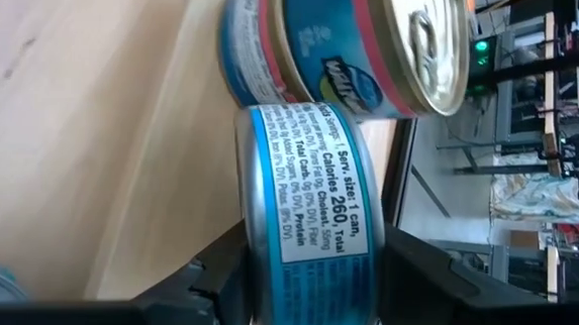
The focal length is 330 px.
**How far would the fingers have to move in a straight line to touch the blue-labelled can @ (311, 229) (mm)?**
27 millimetres

